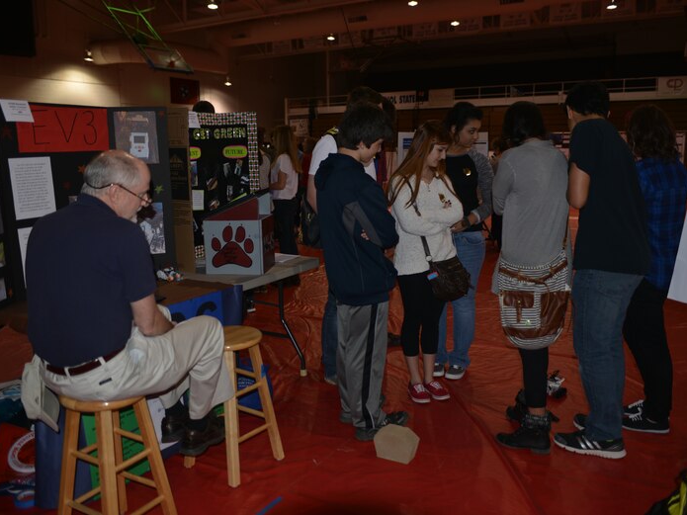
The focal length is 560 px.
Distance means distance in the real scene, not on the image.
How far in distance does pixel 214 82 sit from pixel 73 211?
14.9m

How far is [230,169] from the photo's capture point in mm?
3074

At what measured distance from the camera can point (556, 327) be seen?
7.11 feet

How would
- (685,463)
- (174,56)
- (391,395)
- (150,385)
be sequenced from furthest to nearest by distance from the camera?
1. (174,56)
2. (391,395)
3. (685,463)
4. (150,385)

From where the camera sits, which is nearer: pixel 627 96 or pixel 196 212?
pixel 196 212

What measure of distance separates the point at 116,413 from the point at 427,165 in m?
1.61

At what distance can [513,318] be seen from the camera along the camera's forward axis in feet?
7.18

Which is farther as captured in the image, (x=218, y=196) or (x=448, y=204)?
(x=218, y=196)

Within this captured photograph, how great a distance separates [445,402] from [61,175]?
206 centimetres

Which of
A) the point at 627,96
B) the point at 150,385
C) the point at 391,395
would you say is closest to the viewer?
the point at 150,385

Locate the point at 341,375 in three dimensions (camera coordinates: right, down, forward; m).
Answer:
(-0.01, 0.51, 2.45)

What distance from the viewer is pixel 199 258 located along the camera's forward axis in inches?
121

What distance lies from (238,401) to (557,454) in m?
1.40

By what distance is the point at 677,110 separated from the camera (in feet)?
45.5

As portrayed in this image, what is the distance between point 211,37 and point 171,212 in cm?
1177

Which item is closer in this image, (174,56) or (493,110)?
(174,56)

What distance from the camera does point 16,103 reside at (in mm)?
2232

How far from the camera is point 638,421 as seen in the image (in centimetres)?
248

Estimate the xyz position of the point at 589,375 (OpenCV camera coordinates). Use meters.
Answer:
(0.95, 0.46, 2.17)

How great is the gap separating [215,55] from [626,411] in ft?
41.8

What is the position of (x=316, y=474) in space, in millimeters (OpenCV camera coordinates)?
(-104, 846, 2187)

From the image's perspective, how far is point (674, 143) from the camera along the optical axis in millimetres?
2231

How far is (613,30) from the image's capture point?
614 inches
